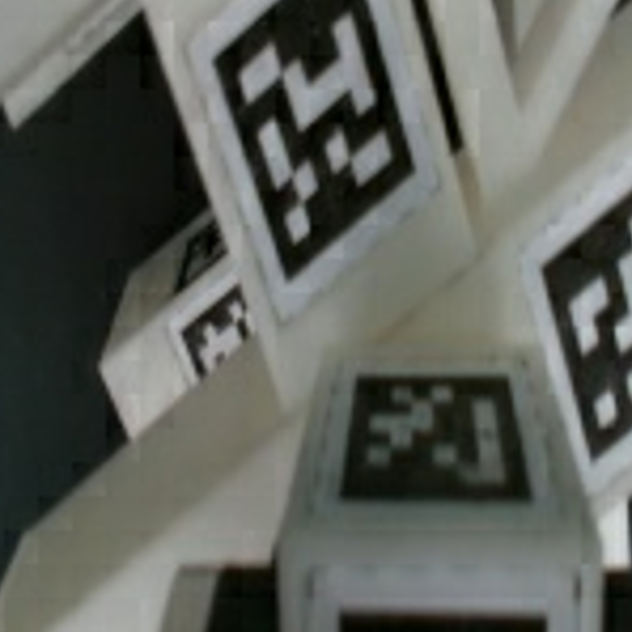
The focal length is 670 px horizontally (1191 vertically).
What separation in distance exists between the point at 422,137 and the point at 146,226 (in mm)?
125

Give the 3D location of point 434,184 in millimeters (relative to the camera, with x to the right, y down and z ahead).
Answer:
(16, -10, 87)

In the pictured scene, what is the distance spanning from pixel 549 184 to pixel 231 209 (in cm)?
4.5

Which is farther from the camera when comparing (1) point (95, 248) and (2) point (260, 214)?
(1) point (95, 248)

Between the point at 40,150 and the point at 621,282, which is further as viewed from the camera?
the point at 40,150

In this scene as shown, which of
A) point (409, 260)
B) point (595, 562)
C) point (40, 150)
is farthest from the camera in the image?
point (40, 150)

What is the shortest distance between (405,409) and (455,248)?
0.64 inches

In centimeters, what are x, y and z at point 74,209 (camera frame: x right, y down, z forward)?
(-6.8, -1.7, 19.8)

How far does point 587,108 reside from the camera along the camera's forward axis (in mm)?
97

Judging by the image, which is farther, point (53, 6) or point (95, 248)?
point (95, 248)

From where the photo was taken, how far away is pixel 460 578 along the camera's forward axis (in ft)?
0.202

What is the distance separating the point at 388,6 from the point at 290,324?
2.7cm

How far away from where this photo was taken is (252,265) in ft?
0.309

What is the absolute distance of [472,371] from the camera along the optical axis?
0.081m

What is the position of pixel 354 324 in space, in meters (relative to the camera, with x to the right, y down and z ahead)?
(0.005, 0.001, 0.089)

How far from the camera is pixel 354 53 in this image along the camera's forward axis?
0.290 feet

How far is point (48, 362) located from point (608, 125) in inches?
6.66

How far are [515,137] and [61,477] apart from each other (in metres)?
0.167

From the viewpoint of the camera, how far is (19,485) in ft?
0.716

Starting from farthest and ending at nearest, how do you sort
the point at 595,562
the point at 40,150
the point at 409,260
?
the point at 40,150, the point at 409,260, the point at 595,562

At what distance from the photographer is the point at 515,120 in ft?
0.308

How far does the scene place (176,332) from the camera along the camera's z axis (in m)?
0.162

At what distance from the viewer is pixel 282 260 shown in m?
0.093
